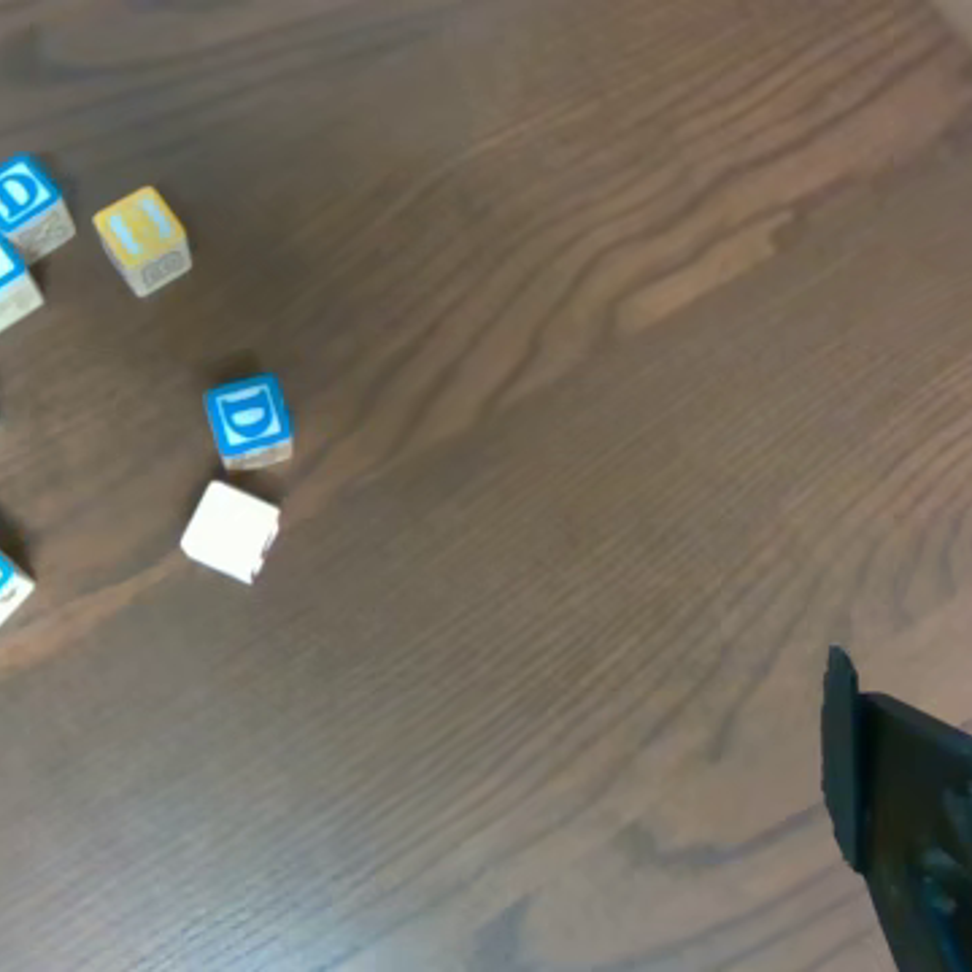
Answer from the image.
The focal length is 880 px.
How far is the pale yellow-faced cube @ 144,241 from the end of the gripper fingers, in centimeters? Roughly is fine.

About 34 centimeters.

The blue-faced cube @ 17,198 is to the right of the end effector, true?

No.

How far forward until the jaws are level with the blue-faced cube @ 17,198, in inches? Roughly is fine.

About 13 inches.

